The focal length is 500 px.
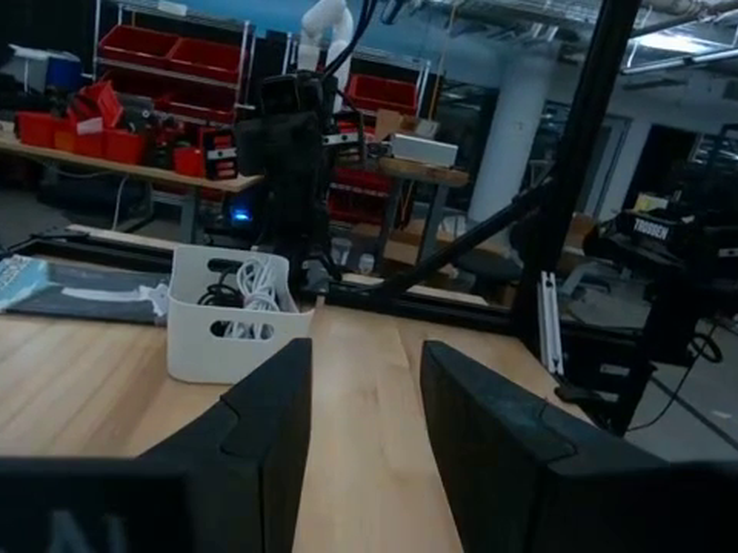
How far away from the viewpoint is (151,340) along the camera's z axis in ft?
1.67

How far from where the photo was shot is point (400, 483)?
39.0cm

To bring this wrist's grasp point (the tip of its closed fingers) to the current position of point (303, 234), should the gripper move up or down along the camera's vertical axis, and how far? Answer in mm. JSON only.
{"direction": "up", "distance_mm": 80}

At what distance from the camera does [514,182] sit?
13.414 ft

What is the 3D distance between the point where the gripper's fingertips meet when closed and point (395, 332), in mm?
581

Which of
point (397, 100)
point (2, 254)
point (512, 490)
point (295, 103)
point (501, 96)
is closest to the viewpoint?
point (512, 490)

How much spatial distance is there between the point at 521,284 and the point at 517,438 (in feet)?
2.40

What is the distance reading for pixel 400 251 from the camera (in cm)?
326.8

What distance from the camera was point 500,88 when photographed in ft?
13.64

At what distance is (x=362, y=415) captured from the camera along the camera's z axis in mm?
469

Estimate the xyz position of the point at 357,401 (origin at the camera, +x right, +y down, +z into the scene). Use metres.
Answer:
(-0.012, 0.124, 0.491)

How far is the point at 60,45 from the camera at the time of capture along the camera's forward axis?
353.6 cm

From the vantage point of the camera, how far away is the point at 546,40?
414.1cm

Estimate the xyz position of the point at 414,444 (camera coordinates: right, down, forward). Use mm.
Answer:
(39, 149, 444)

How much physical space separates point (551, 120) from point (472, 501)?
4609 millimetres

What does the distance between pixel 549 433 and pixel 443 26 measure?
4610mm

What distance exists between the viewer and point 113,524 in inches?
1.29

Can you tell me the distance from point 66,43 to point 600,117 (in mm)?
4134

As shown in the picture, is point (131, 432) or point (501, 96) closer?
point (131, 432)

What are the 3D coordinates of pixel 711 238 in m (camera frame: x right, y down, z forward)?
(0.462, -0.051, 0.709)

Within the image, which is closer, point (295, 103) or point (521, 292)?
point (295, 103)

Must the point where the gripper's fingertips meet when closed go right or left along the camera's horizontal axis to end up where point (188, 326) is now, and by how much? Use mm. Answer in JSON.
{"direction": "left", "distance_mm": 163}

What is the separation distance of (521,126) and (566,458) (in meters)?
4.30

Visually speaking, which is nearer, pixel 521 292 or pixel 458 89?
pixel 521 292

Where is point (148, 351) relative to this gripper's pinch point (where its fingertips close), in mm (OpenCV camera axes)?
(-226, 56, 379)

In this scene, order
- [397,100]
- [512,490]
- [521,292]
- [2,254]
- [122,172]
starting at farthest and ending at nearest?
[397,100] > [122,172] > [521,292] > [2,254] > [512,490]

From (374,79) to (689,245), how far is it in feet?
10.43
